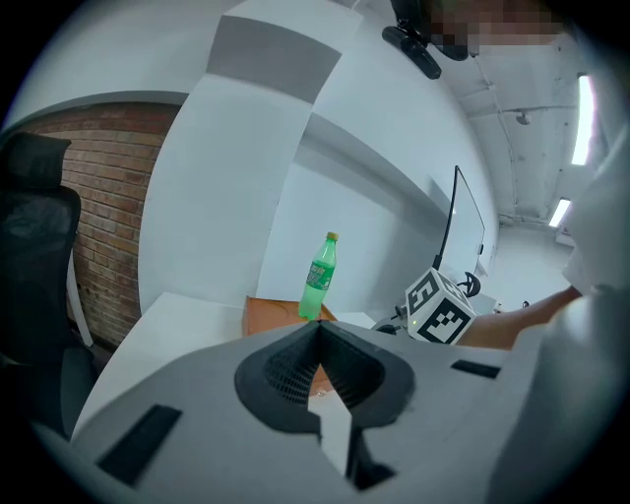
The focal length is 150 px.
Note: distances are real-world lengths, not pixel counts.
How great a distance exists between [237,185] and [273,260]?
358 mm

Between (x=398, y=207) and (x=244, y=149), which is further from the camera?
(x=398, y=207)

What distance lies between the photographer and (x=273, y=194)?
0.41 m

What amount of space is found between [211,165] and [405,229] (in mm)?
1097

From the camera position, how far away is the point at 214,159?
13.00 inches

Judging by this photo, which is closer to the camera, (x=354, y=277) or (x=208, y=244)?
(x=208, y=244)

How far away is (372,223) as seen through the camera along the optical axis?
81.6 cm

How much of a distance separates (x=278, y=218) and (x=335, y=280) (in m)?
0.44

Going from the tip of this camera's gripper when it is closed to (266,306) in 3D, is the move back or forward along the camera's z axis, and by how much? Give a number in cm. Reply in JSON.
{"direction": "forward", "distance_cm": 26.2}

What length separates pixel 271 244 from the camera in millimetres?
628

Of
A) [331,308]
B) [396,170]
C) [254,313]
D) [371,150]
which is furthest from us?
[331,308]

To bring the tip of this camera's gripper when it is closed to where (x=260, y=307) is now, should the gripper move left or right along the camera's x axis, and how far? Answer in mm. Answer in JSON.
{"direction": "left", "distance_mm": 155}

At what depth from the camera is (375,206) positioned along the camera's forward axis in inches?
31.41

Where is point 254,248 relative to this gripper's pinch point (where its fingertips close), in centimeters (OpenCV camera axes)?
(-19.4, -6.0, 31.3)

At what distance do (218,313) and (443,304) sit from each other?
500 millimetres

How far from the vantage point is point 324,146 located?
613mm

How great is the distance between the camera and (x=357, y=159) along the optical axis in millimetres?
670

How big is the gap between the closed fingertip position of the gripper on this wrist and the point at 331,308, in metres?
0.79

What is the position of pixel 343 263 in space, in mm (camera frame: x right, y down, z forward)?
(141, 67, 795)

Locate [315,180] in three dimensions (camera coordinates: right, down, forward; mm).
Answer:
(-7, -321, 639)

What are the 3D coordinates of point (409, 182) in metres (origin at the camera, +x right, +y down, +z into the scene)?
(0.503, -0.375, 0.696)

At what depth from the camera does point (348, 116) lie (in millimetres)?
469

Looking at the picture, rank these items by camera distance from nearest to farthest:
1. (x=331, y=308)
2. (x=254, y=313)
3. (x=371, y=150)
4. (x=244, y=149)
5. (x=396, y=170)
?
(x=254, y=313) < (x=244, y=149) < (x=371, y=150) < (x=396, y=170) < (x=331, y=308)

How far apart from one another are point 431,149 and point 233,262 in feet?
4.09

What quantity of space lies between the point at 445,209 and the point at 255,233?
1238mm

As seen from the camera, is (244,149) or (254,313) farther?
(244,149)

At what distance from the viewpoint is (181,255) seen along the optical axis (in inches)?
13.63
